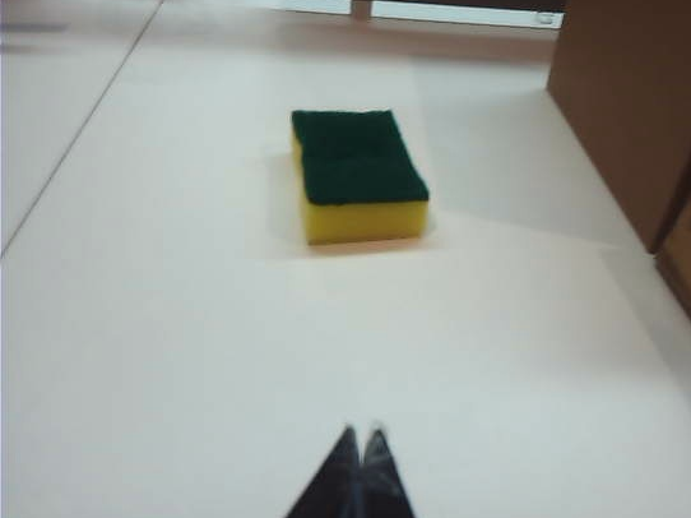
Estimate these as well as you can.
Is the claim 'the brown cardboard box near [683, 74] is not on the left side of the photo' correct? yes
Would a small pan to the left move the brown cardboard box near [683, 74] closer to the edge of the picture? yes
